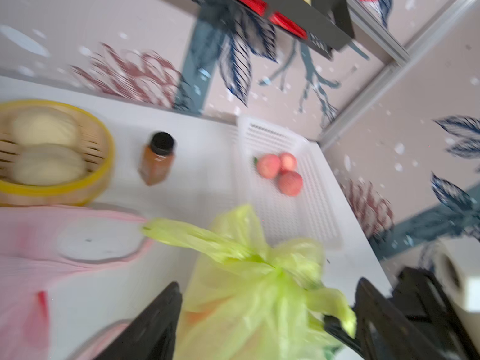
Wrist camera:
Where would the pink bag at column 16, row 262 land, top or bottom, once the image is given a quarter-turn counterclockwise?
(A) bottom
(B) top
A
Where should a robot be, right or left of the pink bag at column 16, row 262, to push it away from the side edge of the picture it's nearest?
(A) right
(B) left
B
